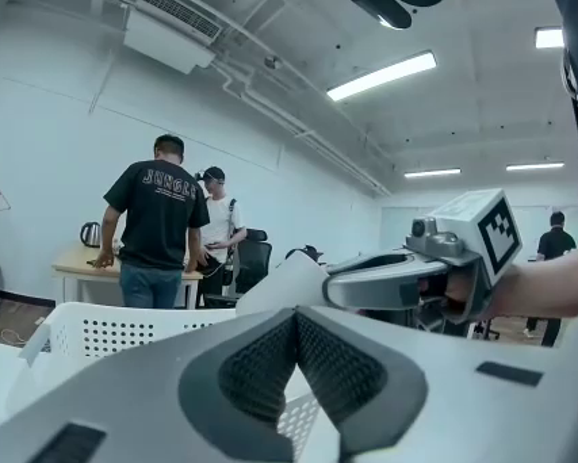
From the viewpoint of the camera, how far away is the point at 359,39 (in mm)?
1949

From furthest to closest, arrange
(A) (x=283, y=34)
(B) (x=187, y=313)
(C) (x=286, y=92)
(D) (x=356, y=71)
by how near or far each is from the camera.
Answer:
(C) (x=286, y=92) > (D) (x=356, y=71) > (A) (x=283, y=34) > (B) (x=187, y=313)

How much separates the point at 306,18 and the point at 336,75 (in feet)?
3.842

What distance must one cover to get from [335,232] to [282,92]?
3.156 metres

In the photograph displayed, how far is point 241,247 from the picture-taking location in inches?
115.04

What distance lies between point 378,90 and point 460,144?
2597 mm

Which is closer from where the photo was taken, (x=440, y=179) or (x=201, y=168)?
(x=201, y=168)

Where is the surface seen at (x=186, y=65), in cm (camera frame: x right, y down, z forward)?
(-125.2, -193.1, 181.5)

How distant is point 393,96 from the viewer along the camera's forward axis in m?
3.030

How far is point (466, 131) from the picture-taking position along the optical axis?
11.184ft

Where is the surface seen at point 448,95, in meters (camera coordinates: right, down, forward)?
(2.866, -2.362, 2.566)

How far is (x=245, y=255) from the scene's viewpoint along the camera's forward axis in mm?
2901

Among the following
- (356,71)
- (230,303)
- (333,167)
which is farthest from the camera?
(333,167)

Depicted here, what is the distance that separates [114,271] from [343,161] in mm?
4178

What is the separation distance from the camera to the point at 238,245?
9.595 feet

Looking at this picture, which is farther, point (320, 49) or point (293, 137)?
point (293, 137)

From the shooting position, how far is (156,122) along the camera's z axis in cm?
203.6

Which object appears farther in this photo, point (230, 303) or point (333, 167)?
point (333, 167)

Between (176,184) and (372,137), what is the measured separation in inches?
198.66

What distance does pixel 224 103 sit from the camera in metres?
2.590

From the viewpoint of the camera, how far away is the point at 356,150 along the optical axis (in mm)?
4731

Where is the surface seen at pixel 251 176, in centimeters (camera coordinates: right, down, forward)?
(-59.2, -84.3, 304.9)

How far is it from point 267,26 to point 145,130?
2069mm
